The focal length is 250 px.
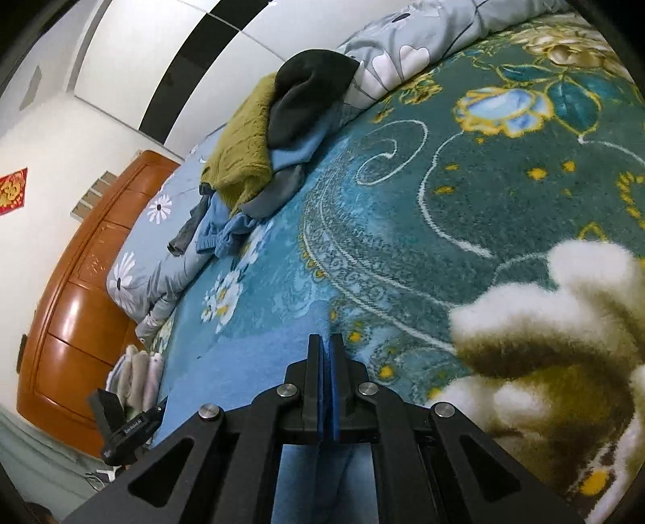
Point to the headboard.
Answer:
(81, 290)

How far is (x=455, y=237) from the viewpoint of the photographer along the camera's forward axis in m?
0.104

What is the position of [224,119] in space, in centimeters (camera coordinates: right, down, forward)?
(-65.4, -106.3, 132.0)

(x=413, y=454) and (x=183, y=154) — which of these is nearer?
(x=413, y=454)

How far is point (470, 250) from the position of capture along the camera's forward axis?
3.75 inches

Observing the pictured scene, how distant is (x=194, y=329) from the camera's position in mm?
394

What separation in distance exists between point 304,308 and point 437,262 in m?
0.097

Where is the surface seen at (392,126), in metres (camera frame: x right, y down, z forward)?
(0.064, -0.137, 0.189)

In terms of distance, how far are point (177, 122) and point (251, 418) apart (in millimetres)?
1962

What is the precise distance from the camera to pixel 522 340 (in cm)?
6.3

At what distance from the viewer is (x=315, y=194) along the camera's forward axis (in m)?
0.240

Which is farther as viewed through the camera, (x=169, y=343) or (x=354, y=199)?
(x=169, y=343)

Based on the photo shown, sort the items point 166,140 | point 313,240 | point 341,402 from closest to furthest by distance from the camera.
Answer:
point 341,402 → point 313,240 → point 166,140

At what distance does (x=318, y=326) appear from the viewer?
0.142m

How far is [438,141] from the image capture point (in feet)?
0.453

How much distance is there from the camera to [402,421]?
0.062 meters

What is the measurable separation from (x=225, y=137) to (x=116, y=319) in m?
0.917

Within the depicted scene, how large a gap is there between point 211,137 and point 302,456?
1.459m
